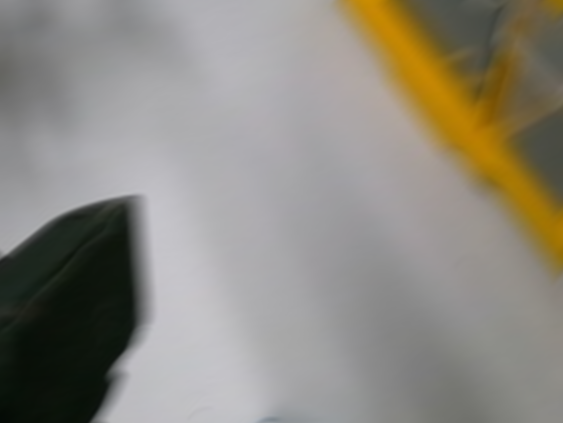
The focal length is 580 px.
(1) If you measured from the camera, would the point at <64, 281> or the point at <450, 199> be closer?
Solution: the point at <64, 281>
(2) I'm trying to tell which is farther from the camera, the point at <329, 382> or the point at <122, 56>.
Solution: the point at <122, 56>
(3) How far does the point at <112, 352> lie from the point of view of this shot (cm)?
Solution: 8.4 cm
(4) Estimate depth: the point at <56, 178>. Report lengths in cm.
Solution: 29.2 cm
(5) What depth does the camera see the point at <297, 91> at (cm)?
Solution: 29.6 cm
